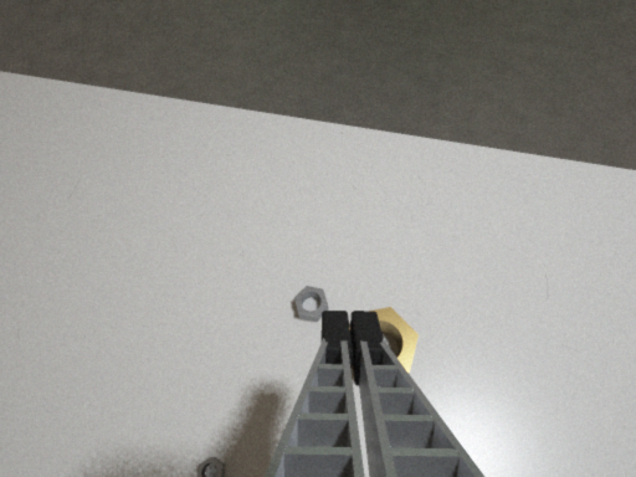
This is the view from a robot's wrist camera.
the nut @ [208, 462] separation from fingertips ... 15 cm
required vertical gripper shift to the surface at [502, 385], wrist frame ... 9 cm down
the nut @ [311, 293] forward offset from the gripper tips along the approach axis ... 13 cm
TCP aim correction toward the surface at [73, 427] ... 15 cm left / 11 cm down
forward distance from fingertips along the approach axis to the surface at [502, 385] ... 8 cm
